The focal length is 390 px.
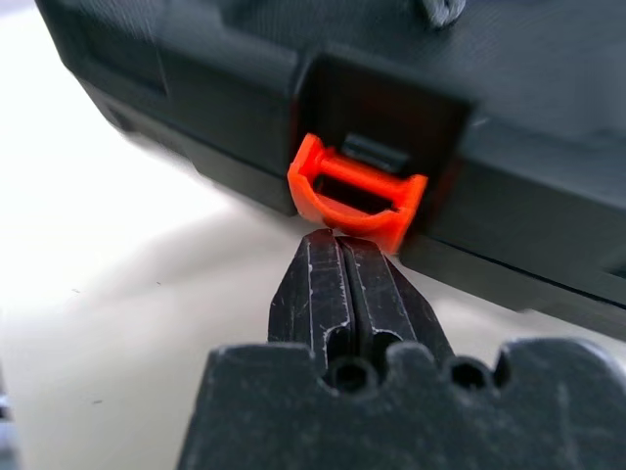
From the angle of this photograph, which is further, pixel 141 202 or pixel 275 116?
pixel 141 202

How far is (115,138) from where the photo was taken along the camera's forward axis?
0.483 ft

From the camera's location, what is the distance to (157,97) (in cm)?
9.9

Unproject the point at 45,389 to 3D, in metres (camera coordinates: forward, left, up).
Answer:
(0.102, 0.070, -0.042)

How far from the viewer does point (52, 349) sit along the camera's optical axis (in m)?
0.107

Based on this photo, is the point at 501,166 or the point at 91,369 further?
the point at 91,369

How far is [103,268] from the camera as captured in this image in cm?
12.0

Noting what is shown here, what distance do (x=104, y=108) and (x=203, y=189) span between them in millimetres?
42

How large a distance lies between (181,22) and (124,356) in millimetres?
86

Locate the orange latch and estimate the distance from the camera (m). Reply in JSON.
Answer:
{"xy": [357, 201], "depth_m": 0.089}

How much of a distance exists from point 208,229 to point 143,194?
29 mm

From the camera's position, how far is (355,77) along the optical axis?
77 mm

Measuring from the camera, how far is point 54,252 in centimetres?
12.3

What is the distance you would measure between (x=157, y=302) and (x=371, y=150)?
0.247 ft

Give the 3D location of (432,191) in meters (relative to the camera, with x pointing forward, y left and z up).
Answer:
(0.083, -0.026, 0.009)

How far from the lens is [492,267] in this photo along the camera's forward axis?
0.301ft

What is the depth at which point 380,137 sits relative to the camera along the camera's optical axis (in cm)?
8.4

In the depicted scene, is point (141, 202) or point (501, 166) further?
point (141, 202)
